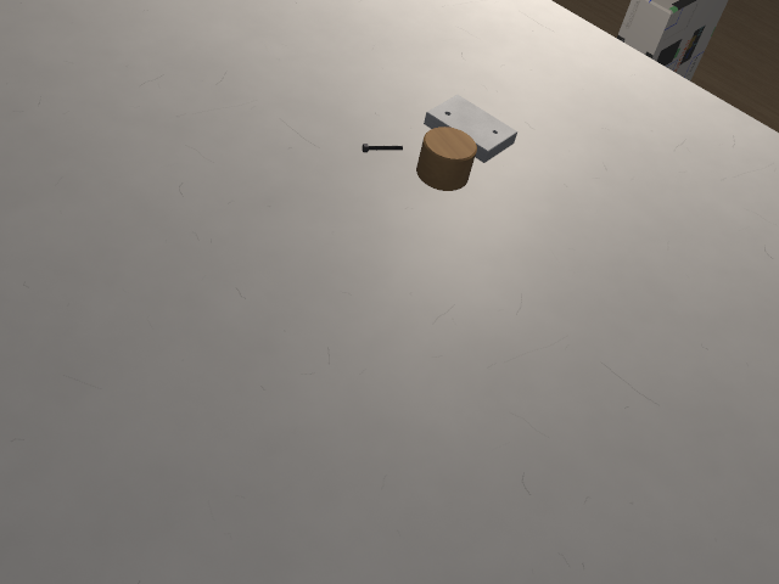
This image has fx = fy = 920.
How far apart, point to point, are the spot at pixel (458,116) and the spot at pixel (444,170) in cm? 9
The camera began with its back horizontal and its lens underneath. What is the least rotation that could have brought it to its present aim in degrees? 44
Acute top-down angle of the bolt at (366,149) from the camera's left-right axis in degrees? 12
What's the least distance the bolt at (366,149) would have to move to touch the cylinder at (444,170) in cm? 2
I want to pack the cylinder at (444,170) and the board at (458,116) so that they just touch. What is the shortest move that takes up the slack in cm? 2
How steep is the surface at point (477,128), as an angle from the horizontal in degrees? 0
